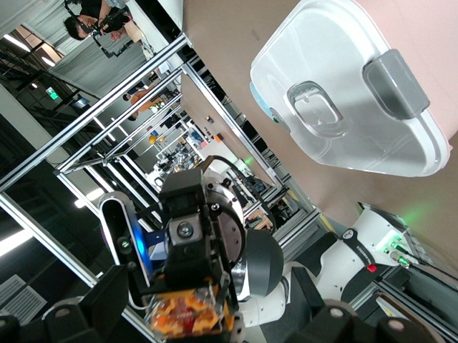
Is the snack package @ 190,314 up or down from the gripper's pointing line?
down
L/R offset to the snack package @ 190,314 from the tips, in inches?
0.6 in left
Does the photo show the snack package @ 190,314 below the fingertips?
yes
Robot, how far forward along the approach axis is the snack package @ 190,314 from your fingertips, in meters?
about 0.010 m
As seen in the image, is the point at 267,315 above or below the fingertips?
below
